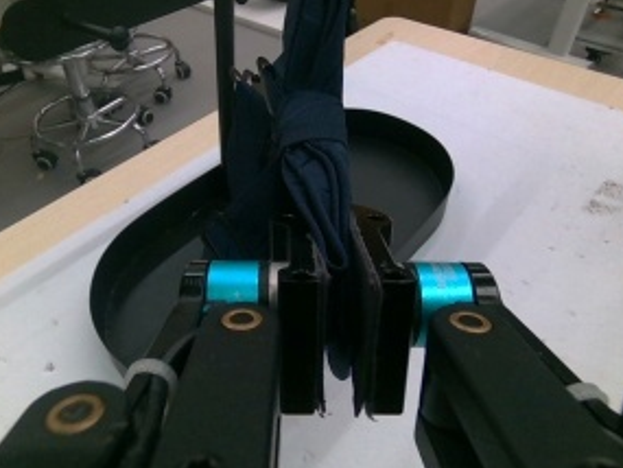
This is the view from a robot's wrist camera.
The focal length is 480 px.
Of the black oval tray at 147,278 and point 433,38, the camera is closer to the black oval tray at 147,278.
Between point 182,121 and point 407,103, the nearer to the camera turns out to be point 407,103.
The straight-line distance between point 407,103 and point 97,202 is 31.5 centimetres.
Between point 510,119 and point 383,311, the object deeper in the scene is point 510,119.
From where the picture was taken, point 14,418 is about 25.6 centimetres away.
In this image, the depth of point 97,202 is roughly 40.7 centimetres.
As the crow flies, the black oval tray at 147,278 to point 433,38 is 51.1 centimetres.
